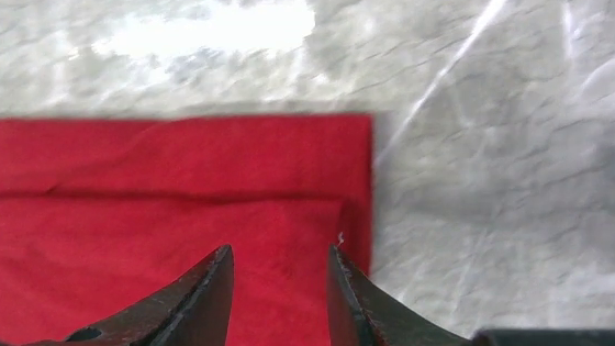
[request] Distance the end effector must still advance to draw level with the red cloth @ x=66, y=221?
Options: 19 mm | 47 mm | 30 mm
[reply] 47 mm
[request] Identify whether the red cloth @ x=66, y=221 is left or right of the gripper in the image.
Options: right | left
[reply] left
